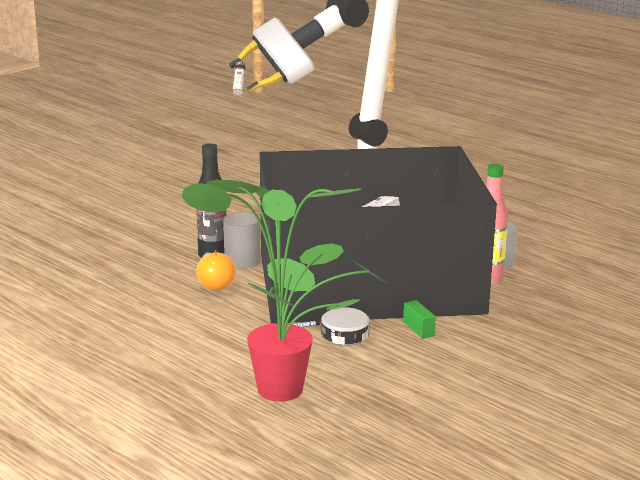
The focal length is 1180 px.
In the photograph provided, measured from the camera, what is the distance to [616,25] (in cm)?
416.7

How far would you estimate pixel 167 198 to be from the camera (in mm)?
2660

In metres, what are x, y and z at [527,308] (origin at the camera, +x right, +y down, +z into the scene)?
(0.385, 0.127, 2.184)

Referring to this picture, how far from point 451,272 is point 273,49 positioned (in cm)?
66.0

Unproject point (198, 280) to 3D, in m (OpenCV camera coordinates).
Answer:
(-0.230, 0.077, 2.231)

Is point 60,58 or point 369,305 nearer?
point 369,305

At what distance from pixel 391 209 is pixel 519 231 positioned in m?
0.545

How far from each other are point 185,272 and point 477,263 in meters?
0.581

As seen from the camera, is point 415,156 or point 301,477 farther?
point 415,156

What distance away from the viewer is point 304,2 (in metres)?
4.455

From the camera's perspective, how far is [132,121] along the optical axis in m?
3.154

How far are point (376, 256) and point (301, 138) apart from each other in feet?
3.301

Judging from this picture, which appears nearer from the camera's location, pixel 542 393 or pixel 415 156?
pixel 542 393

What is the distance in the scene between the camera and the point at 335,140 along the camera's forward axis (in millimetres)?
3028

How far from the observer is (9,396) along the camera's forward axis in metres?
1.890

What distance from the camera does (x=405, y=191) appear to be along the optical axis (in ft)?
7.758

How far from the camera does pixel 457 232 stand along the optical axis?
2086 millimetres

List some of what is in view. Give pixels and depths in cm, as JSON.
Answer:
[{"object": "battery", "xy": [239, 78], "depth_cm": 245.3}, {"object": "block", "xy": [419, 319], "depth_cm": 206.9}]
